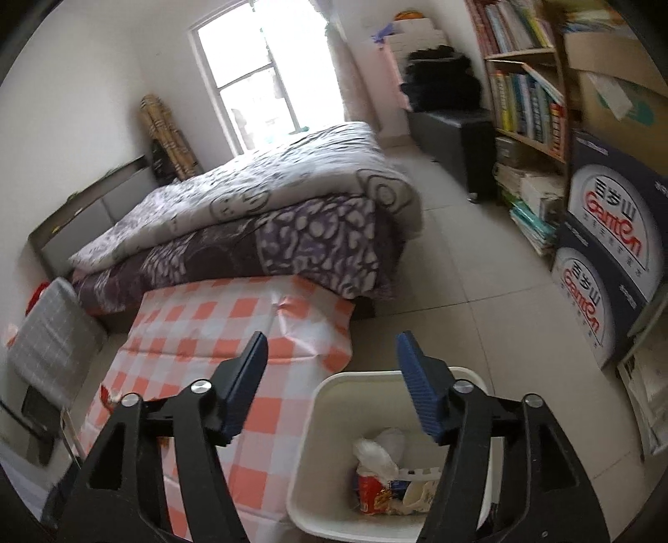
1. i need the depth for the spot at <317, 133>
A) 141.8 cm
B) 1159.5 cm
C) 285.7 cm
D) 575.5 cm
A)
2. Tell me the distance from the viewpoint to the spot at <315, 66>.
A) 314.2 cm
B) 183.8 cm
B)
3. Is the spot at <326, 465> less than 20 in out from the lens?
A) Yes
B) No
A)
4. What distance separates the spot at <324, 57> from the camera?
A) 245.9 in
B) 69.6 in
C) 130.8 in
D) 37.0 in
B)
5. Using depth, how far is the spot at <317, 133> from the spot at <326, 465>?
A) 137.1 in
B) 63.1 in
B)
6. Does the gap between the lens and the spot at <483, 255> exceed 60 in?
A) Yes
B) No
B)
